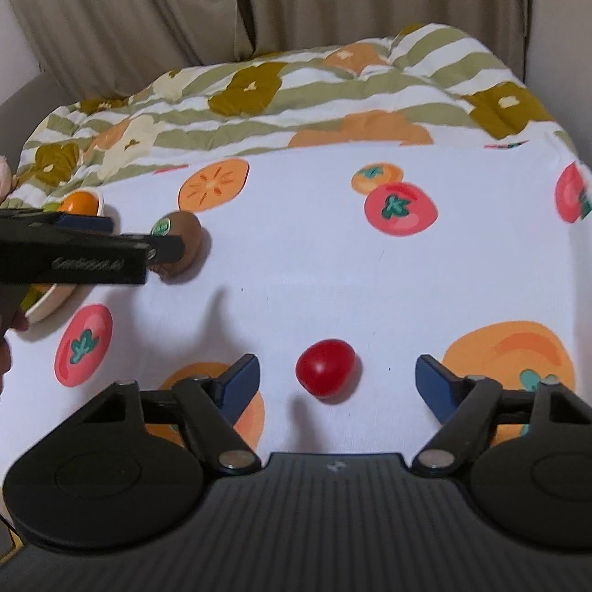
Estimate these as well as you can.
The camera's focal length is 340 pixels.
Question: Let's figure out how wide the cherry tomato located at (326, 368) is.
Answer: 3.5 centimetres, roughly.

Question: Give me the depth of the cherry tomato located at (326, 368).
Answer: Close to 18.1 centimetres.

